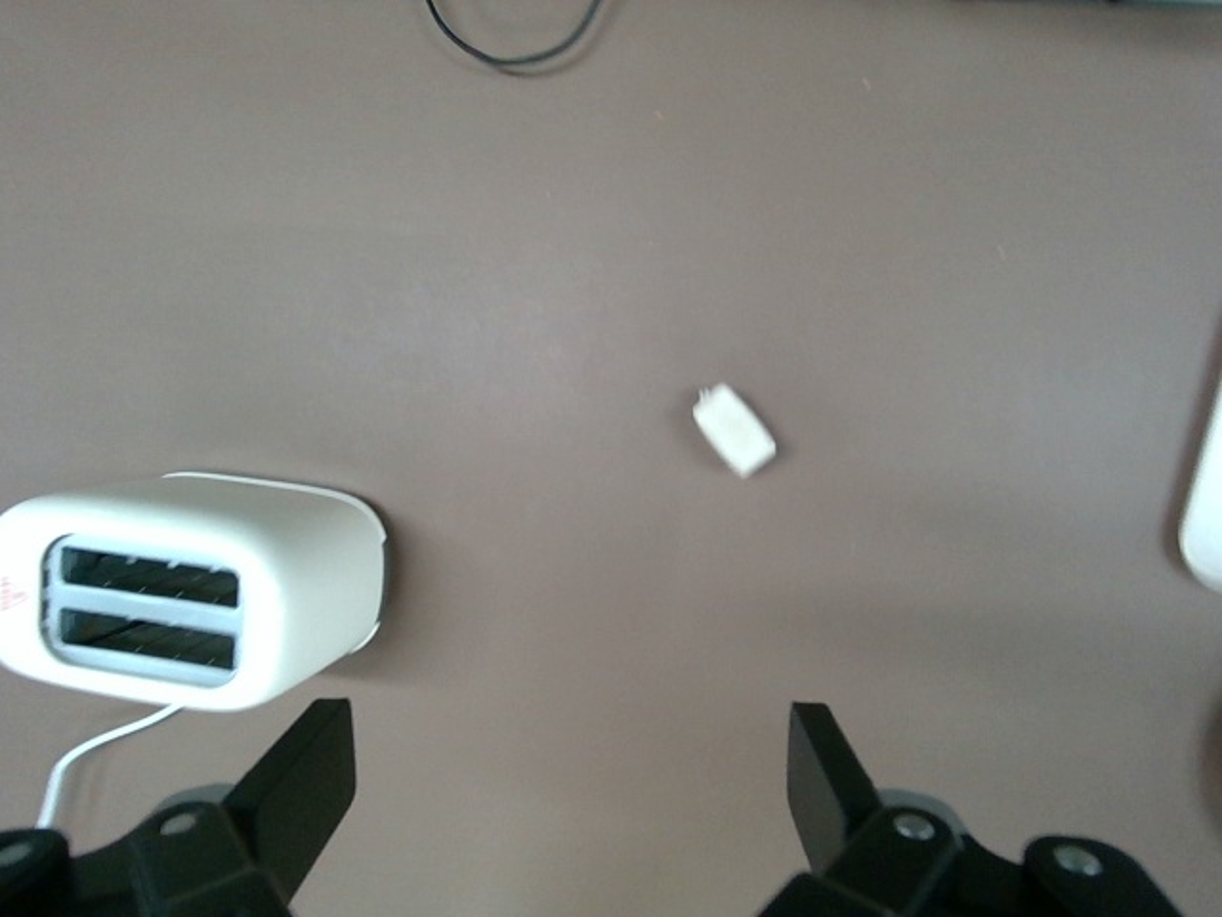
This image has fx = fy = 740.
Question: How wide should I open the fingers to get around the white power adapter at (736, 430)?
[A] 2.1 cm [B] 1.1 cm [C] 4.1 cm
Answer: [C] 4.1 cm

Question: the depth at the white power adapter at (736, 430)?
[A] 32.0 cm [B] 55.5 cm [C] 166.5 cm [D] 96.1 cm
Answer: [B] 55.5 cm

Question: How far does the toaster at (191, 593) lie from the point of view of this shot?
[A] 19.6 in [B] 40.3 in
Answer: [A] 19.6 in

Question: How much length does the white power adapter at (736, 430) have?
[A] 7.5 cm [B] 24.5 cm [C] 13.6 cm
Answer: [A] 7.5 cm

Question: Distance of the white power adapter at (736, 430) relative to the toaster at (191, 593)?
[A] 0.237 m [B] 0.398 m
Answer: [B] 0.398 m

